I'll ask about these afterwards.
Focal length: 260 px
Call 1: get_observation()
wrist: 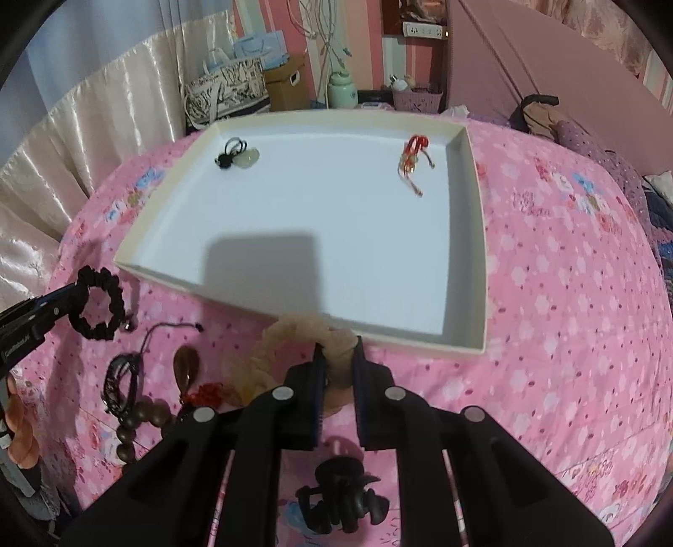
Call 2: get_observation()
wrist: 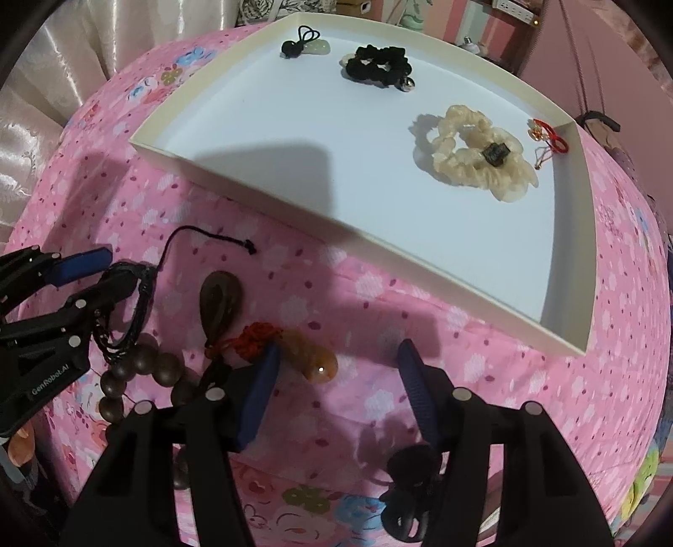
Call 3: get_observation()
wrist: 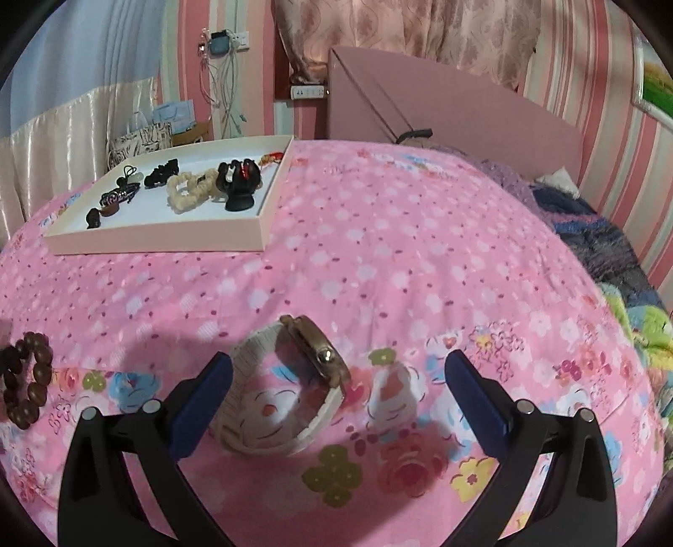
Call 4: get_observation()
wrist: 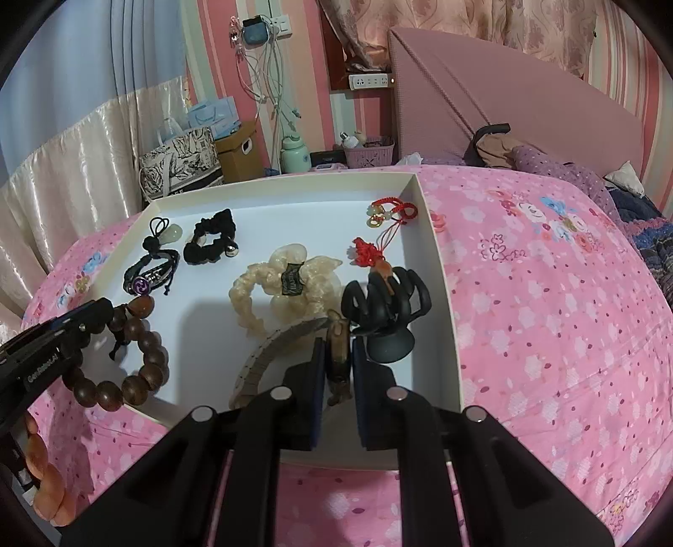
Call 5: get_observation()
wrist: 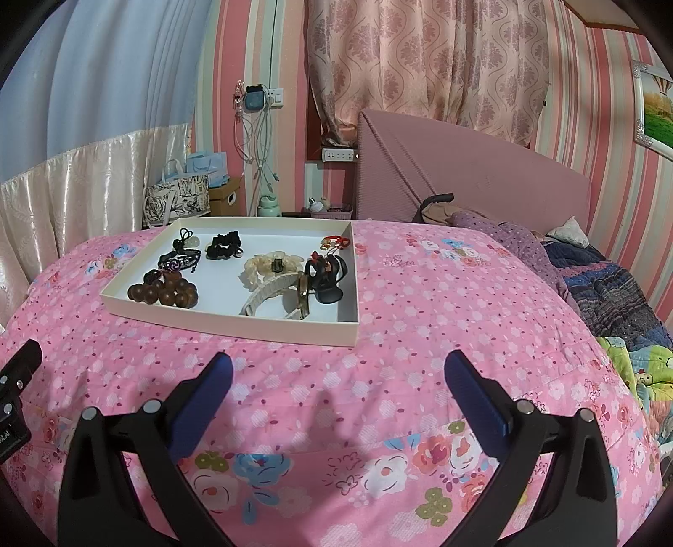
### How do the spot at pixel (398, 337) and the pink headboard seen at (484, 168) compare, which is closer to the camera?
the spot at pixel (398, 337)

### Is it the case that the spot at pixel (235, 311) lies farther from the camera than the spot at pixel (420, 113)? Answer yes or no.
no

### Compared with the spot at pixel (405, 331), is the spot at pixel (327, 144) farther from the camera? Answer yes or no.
yes

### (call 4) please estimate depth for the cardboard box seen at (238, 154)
roughly 74.9 cm

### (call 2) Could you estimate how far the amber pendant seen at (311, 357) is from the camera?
roughly 11.9 cm

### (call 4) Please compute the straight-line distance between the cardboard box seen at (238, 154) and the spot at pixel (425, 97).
roughly 67.2 cm

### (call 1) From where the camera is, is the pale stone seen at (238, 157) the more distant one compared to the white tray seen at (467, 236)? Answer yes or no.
yes

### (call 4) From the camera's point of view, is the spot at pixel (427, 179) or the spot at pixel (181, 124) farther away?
the spot at pixel (181, 124)

